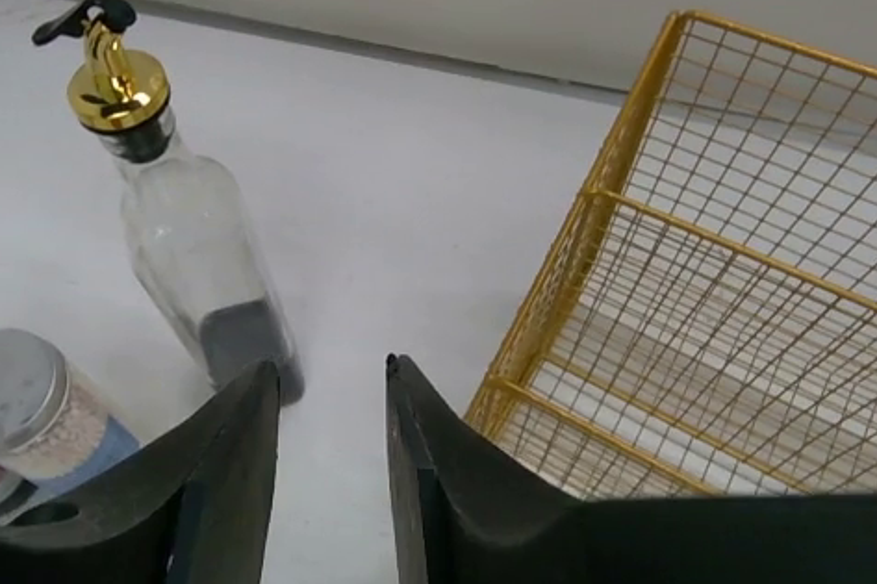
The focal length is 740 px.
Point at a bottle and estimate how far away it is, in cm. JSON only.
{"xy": [191, 243], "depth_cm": 31.7}
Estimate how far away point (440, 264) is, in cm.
51.8
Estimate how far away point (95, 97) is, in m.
0.255
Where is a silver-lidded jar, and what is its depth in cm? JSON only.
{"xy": [13, 401], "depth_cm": 32.6}
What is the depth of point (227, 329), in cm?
37.5
